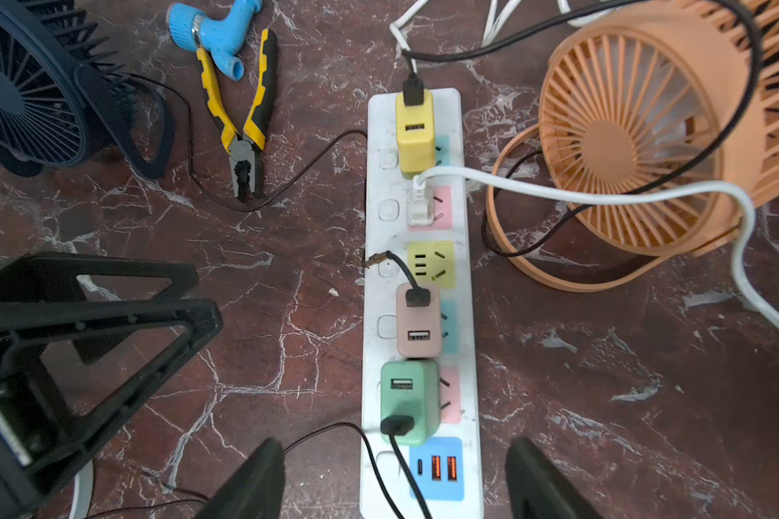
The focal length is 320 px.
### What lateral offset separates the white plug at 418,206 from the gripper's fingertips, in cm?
right by 1.5 centimeters

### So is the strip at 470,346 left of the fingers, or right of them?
right

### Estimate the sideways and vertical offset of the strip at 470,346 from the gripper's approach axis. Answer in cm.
right by 5.1 centimeters, then down by 5.4 centimeters

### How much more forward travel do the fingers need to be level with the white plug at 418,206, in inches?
around 6.4 inches

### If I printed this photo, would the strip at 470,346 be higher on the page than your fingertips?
yes

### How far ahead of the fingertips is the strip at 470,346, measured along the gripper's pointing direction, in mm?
around 115 millimeters

